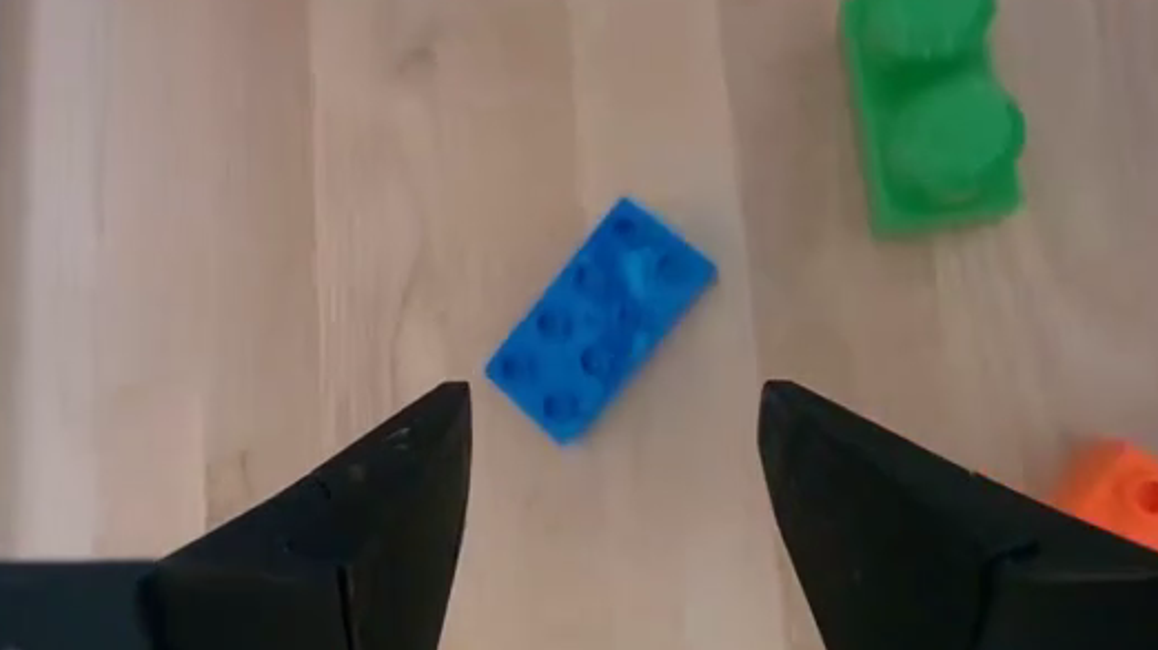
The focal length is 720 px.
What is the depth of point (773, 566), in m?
0.187
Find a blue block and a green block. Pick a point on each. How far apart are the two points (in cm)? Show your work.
Blue block: pixel (628, 285), depth ≈ 18.6 cm
Green block: pixel (939, 120), depth ≈ 15.3 cm
Offset in the image plane ≈ 7.2 cm
Depth offset = 18.6 - 15.3 = 3.3 cm
Distance = sqrt(offset in the image plane^2 + depth offset^2) = sqrt(7.2^2 + 3.3^2) = 7.9 cm
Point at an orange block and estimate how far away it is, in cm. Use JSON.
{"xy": [1128, 493], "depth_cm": 15.0}
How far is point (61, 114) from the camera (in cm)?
27.9
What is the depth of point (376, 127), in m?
0.236
